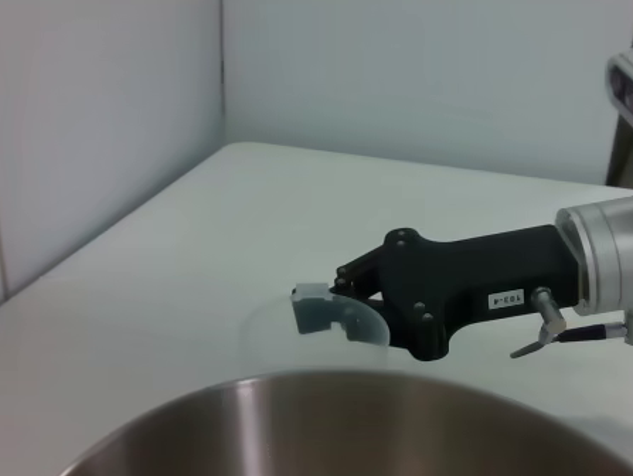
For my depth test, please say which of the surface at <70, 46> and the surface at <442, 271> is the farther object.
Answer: The surface at <70, 46>
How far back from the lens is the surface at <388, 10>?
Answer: Roughly 82.6 cm
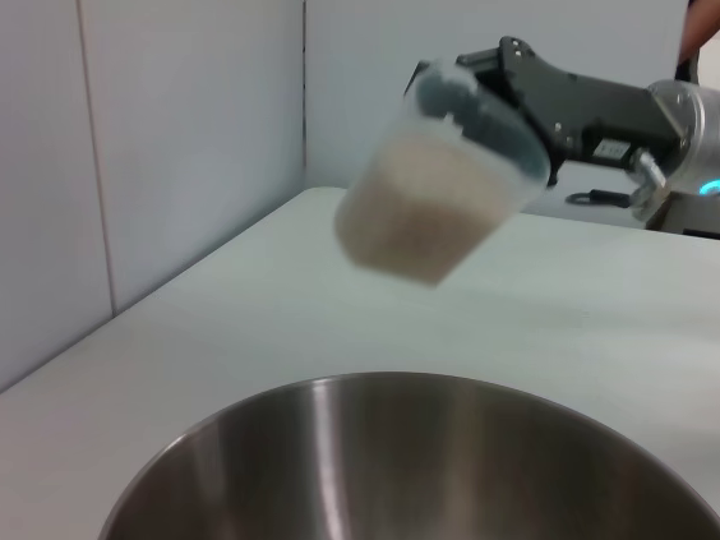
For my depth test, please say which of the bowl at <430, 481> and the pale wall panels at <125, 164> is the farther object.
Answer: The pale wall panels
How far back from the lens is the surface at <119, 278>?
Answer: Roughly 61.4 cm
